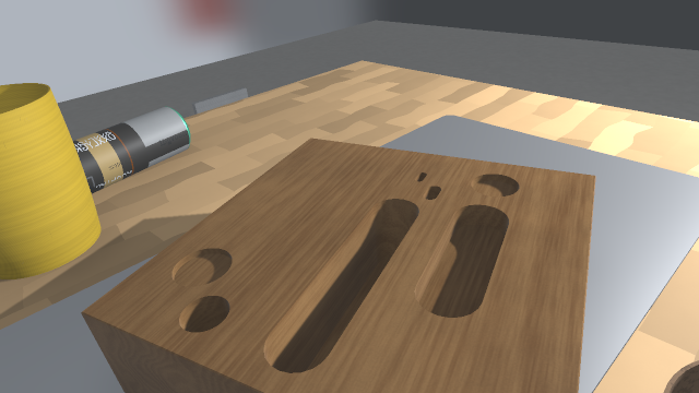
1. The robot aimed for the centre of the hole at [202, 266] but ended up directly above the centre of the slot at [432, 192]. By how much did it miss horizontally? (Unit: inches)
5.5in
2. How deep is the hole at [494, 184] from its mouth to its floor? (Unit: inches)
0.2in
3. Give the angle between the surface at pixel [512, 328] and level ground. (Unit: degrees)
0 deg
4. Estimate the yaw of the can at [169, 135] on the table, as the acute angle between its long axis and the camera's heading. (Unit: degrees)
39 deg
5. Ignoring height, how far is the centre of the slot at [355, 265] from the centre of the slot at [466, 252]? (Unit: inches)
2.2in
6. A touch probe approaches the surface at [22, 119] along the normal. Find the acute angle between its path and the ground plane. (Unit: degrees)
0 deg
